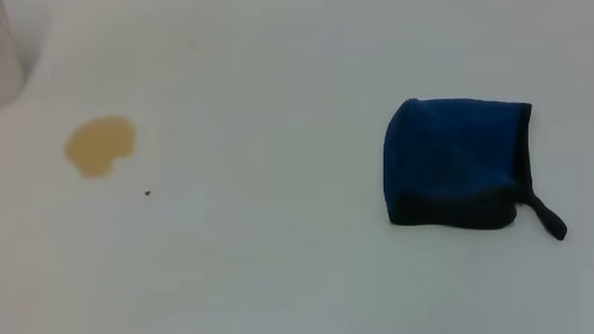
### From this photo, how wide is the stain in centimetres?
The stain: about 6.1 cm.

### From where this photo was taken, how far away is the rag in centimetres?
Estimated at 60.8 cm.

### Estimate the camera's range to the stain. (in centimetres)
Roughly 62.3 cm from the viewpoint.

